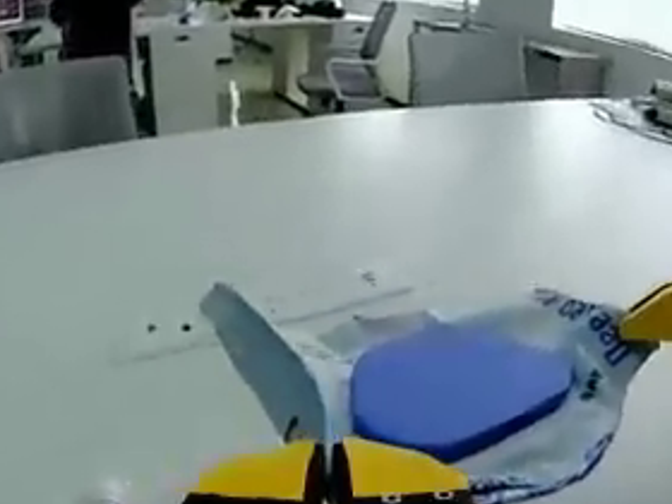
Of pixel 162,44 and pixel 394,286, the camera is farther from pixel 162,44.
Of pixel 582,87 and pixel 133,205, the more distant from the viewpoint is pixel 582,87.
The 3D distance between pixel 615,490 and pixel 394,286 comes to 11.8 inches.
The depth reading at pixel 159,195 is 27.1 inches.
